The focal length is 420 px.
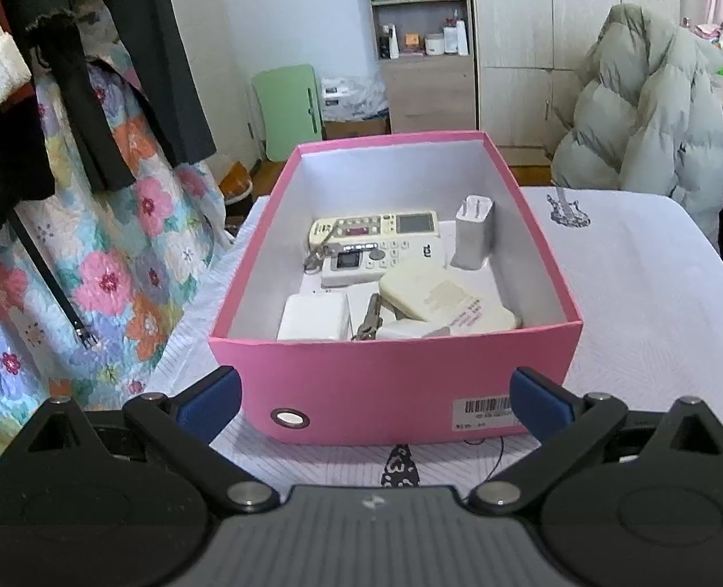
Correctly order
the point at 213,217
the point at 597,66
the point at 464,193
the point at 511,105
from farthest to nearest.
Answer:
the point at 511,105 → the point at 213,217 → the point at 597,66 → the point at 464,193

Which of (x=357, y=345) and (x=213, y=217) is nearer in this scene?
(x=357, y=345)

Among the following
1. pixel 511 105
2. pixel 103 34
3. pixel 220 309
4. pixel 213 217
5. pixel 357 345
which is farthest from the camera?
pixel 511 105

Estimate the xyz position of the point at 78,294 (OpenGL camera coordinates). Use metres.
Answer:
(-0.609, -0.009, -0.770)

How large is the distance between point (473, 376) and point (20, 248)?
84.9 cm

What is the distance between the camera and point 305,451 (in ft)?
0.939

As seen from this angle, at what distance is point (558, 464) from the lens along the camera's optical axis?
0.214 ft

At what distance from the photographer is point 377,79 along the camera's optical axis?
2.083 m

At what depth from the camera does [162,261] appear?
111.0 centimetres

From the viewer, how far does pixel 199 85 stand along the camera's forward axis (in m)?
1.801

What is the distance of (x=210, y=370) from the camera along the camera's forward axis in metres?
0.348

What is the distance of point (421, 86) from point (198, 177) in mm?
1260

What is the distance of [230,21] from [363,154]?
89.19 inches

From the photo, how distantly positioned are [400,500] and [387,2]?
7.110 ft

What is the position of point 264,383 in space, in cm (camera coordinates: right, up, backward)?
(-5.7, -5.3, -24.4)

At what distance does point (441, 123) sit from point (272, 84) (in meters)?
1.042

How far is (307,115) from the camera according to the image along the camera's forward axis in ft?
7.788

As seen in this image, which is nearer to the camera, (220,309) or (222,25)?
(220,309)

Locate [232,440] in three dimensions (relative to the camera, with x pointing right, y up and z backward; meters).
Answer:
(-0.098, -0.113, -0.300)

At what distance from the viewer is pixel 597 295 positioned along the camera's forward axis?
36.4 cm

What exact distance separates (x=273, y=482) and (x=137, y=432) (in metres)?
0.215

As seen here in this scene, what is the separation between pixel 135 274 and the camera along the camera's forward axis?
3.198 ft

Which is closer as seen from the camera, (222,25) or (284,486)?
(284,486)
